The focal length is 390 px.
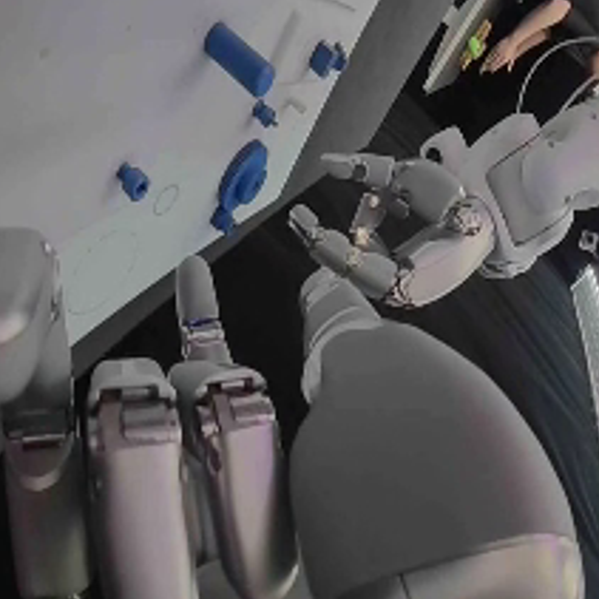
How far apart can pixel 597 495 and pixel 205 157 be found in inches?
73.95

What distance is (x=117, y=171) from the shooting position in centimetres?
17.9

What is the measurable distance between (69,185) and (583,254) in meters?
3.76

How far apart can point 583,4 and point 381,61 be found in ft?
4.89

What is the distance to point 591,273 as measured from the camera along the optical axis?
2745mm

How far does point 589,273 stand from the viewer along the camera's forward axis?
2.78 meters

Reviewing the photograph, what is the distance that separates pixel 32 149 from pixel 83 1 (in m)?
0.05

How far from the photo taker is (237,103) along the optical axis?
0.26m

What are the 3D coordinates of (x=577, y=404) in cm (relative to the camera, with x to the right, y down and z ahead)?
(145.9, 42.6, 164.3)

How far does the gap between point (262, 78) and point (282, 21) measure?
102 millimetres

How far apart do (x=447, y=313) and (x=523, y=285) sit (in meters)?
1.09

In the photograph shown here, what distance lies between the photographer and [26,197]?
13.3 cm

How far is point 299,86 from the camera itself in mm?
330

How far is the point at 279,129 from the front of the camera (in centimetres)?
36.4

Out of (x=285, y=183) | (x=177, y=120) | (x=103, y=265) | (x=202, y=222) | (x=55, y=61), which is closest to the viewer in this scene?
(x=55, y=61)

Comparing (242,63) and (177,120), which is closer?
(242,63)

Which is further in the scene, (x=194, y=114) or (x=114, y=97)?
(x=194, y=114)

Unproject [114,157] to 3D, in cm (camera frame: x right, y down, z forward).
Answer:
(-9.1, -5.7, 17.2)

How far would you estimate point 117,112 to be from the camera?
0.15m

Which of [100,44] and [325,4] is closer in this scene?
[100,44]

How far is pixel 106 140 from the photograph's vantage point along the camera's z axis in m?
0.16

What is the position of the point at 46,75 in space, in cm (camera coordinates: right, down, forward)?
(-9.0, -6.5, 11.0)

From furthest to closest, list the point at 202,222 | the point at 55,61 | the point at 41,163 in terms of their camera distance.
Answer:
the point at 202,222 > the point at 41,163 > the point at 55,61
